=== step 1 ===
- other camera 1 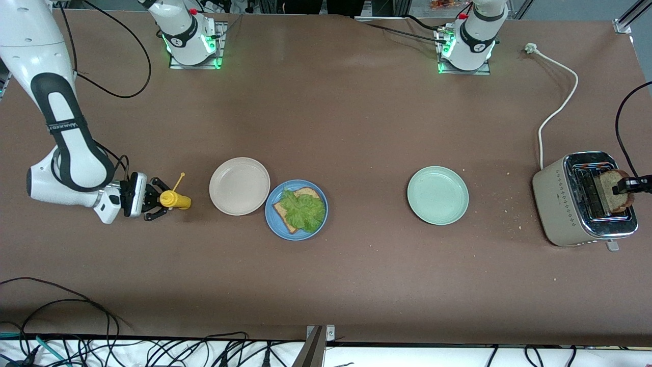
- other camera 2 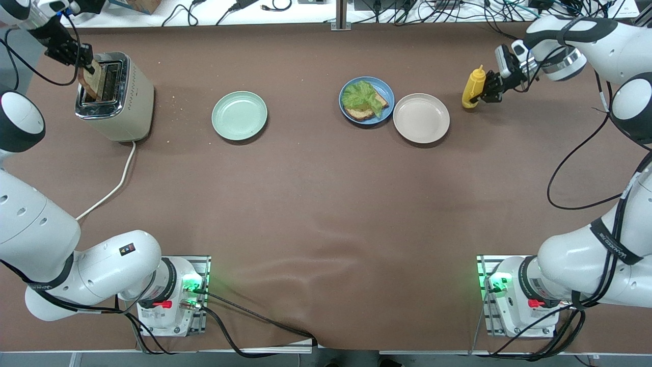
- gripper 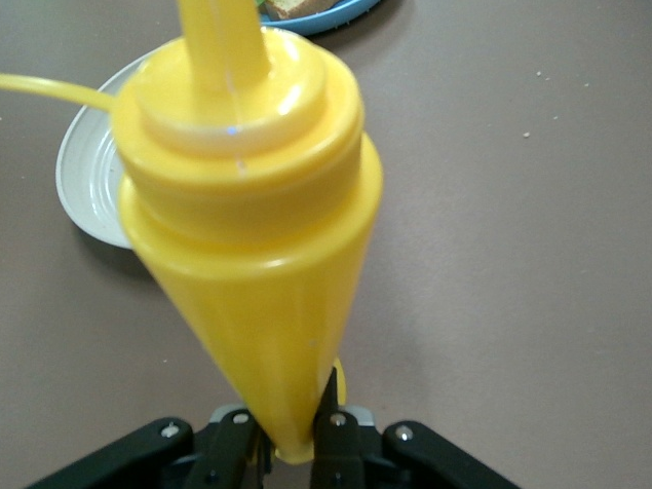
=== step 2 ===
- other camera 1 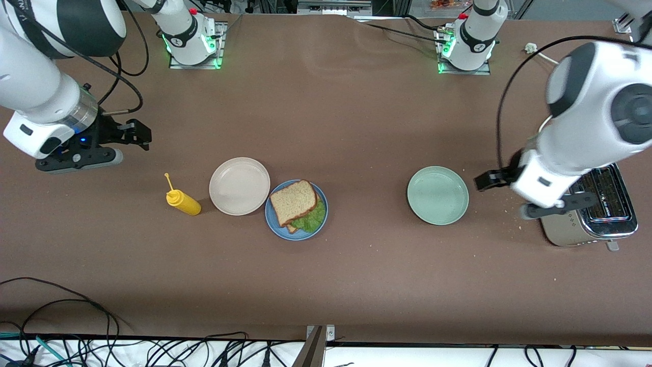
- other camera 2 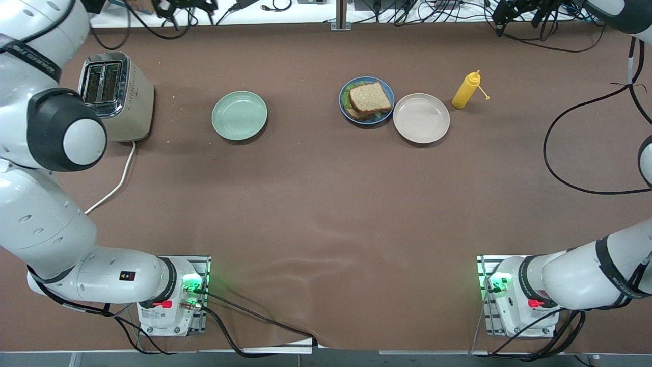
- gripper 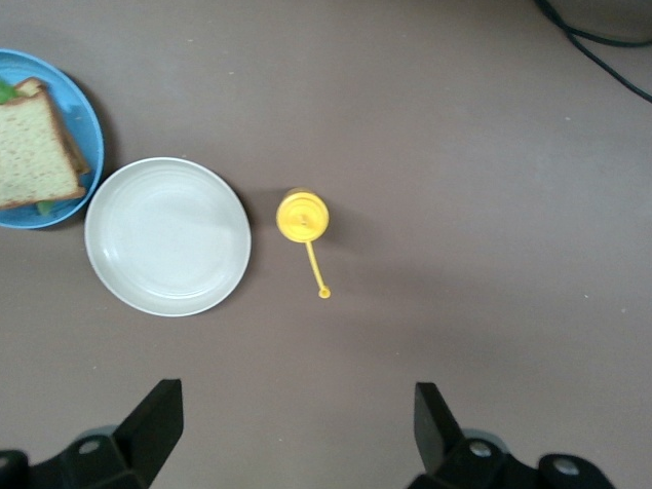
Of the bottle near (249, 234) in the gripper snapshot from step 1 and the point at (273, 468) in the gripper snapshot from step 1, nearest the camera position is the bottle near (249, 234) in the gripper snapshot from step 1.
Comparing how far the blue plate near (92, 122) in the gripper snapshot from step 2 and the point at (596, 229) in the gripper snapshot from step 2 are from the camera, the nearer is the blue plate near (92, 122) in the gripper snapshot from step 2.
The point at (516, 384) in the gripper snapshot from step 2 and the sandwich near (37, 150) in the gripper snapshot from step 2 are sixty-nine centimetres apart.
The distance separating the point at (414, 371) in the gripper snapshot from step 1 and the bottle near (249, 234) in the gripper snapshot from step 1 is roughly fifteen centimetres.
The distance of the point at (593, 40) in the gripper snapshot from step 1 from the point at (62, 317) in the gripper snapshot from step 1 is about forty centimetres.
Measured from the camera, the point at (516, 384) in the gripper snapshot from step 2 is fifty-nine centimetres away.
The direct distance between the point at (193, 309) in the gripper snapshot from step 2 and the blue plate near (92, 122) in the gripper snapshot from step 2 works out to twenty-five centimetres.
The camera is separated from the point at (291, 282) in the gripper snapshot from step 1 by six centimetres.
